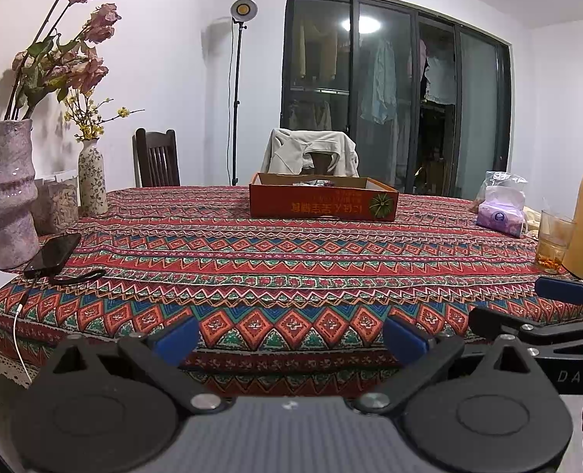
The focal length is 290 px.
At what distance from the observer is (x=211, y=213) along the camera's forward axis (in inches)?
24.53

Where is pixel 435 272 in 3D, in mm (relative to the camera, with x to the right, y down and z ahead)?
(208, 51, 379)

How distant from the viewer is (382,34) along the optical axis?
6.901 ft

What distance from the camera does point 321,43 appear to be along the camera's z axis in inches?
86.88

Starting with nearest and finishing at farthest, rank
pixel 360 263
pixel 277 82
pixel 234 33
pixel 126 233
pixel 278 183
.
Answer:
pixel 360 263
pixel 126 233
pixel 278 183
pixel 234 33
pixel 277 82

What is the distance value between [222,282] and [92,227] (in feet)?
1.235

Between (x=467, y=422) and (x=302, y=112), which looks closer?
(x=467, y=422)

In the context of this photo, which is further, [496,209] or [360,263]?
[496,209]

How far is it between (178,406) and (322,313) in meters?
0.231

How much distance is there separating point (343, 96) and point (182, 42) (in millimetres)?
1737

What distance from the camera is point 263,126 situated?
209.6 cm

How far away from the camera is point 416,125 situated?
87.55 inches

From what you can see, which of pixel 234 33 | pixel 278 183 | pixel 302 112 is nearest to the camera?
pixel 278 183

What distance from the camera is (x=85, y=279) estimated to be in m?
0.301

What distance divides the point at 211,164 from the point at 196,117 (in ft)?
1.395

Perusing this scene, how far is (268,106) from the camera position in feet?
6.765

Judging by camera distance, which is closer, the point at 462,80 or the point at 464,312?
the point at 464,312

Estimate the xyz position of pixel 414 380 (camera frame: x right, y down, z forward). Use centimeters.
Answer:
(3.3, 3.8, 6.5)

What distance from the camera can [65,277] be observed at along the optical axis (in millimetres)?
304

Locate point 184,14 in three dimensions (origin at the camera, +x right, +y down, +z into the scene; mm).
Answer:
(-628, -1324, 1243)

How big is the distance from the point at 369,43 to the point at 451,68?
3.763ft

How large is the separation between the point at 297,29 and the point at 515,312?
268.2 cm

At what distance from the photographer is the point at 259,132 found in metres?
2.098
